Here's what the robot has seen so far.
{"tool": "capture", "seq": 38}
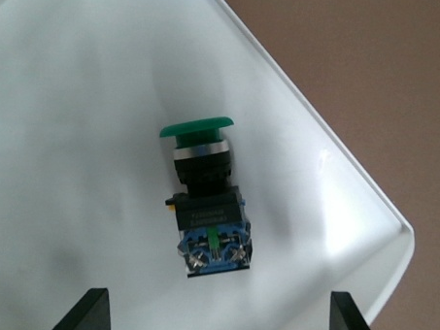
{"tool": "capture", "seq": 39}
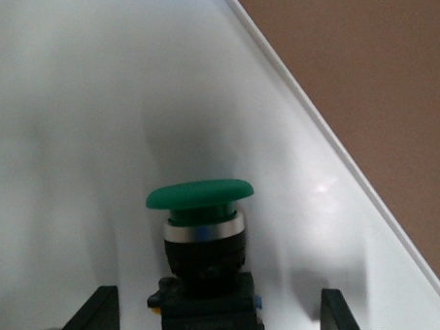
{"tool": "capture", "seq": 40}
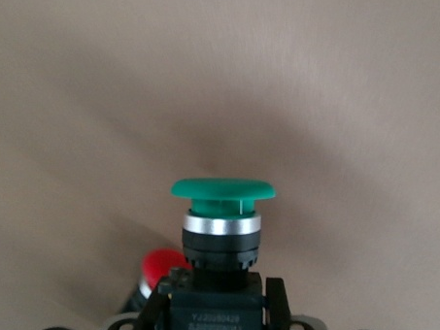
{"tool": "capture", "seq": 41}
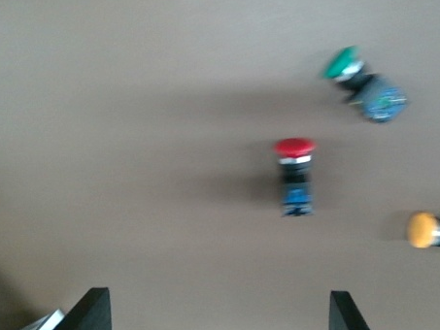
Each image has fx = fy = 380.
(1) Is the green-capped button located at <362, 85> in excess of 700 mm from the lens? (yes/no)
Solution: No
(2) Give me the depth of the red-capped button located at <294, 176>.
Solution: 384 mm
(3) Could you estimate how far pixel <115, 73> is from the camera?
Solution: 410 mm
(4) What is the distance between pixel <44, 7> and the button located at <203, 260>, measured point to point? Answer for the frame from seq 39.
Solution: 124 mm
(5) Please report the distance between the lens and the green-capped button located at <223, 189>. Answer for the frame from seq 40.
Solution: 129 mm
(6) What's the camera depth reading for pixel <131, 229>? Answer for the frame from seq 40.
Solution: 244 mm
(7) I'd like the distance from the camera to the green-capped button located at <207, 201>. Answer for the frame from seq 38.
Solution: 192 mm
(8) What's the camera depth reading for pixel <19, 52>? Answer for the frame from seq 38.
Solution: 226 mm
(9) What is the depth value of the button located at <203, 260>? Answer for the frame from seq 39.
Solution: 131 mm
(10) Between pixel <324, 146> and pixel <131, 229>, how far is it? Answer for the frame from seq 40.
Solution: 131 mm
